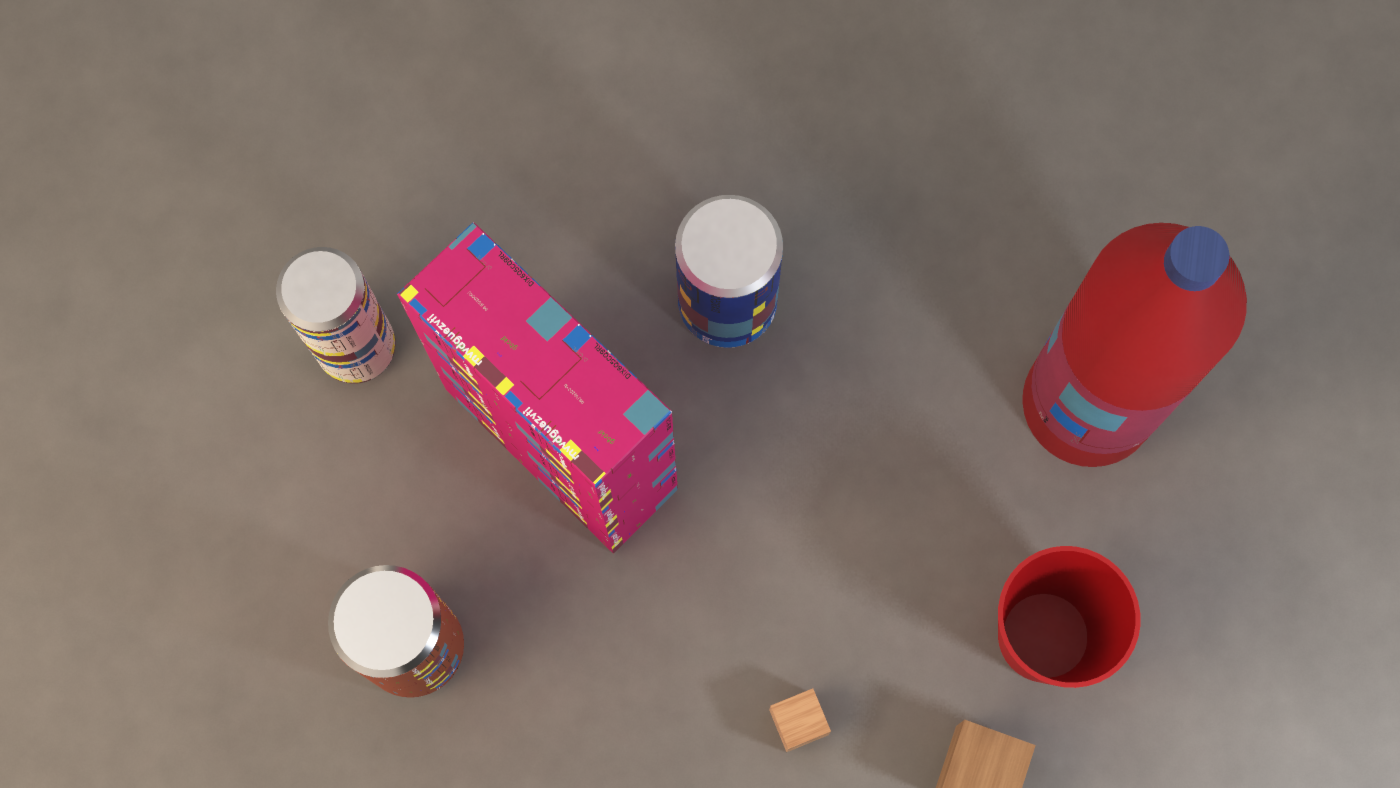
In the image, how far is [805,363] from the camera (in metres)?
1.341

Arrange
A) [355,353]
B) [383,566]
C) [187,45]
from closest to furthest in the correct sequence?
[383,566] → [355,353] → [187,45]

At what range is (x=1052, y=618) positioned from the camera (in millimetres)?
1294

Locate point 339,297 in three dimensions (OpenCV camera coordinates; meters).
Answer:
(-0.216, -0.058, 1.213)

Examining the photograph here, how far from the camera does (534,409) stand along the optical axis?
111.0 centimetres

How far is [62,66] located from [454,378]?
0.394 meters

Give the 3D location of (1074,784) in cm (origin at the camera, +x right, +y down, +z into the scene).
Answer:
(23.5, 24.5, 127.2)

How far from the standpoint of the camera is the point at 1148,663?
4.235 feet

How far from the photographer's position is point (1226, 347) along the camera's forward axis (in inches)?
43.17

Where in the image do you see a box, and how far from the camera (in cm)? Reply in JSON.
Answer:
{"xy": [544, 386], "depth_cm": 111.4}

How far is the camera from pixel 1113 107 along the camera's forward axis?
138.4 centimetres

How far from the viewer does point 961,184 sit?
1.371 metres

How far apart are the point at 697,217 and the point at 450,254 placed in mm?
176

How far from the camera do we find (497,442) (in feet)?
4.359

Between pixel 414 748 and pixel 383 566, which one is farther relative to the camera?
pixel 414 748

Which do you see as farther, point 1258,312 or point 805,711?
point 1258,312

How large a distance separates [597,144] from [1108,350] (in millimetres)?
429

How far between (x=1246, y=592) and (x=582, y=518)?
429 mm
